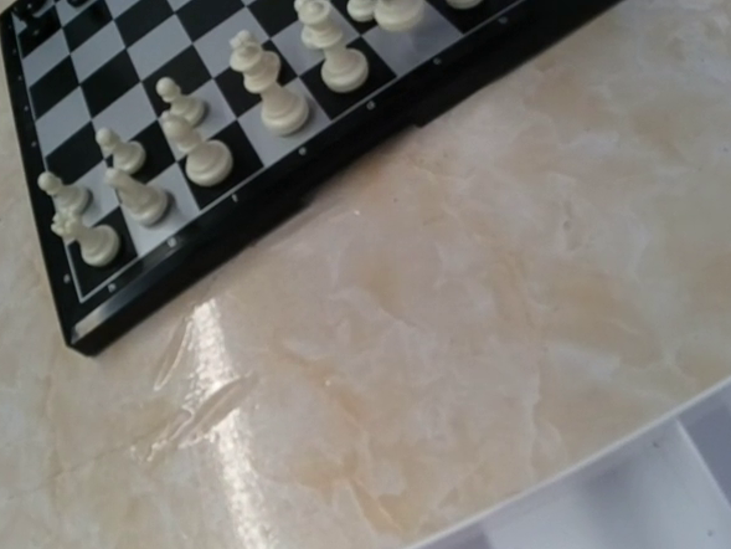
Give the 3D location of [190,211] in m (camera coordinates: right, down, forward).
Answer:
(-0.070, -0.025, 0.249)

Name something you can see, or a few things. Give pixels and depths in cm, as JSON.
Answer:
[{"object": "board", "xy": [124, 51], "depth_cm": 30.8}]

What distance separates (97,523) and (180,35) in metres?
0.23

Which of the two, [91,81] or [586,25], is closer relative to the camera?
[586,25]

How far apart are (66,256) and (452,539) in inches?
7.80

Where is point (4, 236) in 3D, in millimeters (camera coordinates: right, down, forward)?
(-192, -20, 308)

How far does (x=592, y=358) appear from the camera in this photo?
195mm

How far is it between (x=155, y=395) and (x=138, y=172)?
0.10 m

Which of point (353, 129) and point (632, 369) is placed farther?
point (353, 129)

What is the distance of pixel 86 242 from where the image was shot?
246 millimetres

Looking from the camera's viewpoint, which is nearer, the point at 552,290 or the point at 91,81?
the point at 552,290

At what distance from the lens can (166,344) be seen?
248 mm

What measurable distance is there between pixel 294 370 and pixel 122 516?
89 mm

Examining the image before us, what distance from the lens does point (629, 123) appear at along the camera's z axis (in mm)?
223

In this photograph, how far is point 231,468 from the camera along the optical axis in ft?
0.72

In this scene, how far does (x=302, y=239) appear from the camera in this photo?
247mm

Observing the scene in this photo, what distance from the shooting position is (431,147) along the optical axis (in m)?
0.24

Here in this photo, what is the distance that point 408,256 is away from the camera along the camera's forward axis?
0.23 m
